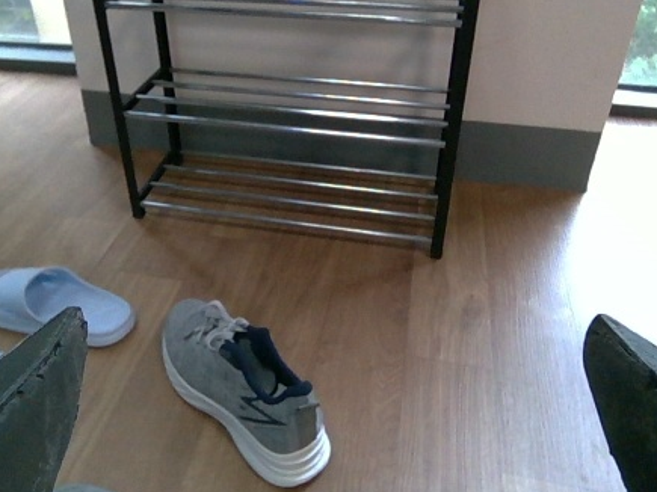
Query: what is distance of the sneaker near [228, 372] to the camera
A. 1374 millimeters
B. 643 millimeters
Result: B
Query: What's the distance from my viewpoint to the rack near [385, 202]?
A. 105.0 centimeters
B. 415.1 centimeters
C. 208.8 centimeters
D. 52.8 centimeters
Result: A
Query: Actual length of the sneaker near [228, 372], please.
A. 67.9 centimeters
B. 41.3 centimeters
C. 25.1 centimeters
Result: C
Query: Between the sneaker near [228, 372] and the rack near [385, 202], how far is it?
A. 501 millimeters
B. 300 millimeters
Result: A
